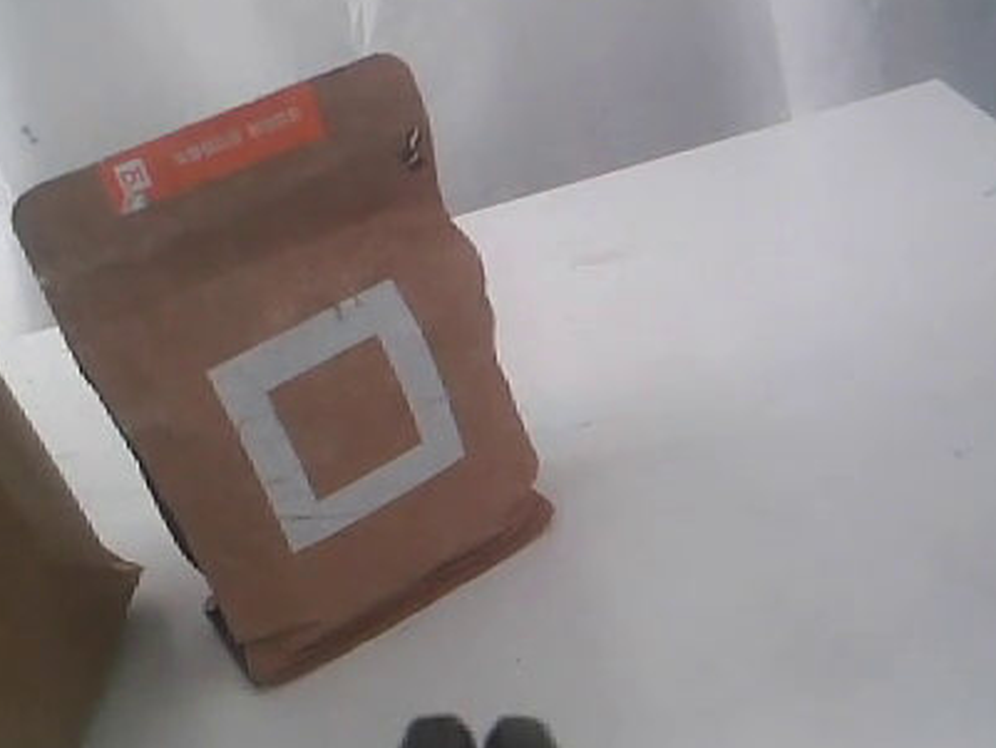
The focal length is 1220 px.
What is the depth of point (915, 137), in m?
0.69
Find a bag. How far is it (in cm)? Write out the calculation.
Pixel: (262, 277)
Edges: (201, 126), (422, 604)
Size in the image = sqrt((422 - 201)^2 + (604 - 126)^2) = 527 px
Actual size ≈ 17.9 cm
Distance = focal length * actual size / size in the image = 1220 * 17.9 / 527 = 41.4 cm
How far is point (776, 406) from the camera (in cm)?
48.9
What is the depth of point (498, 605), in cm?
42.9
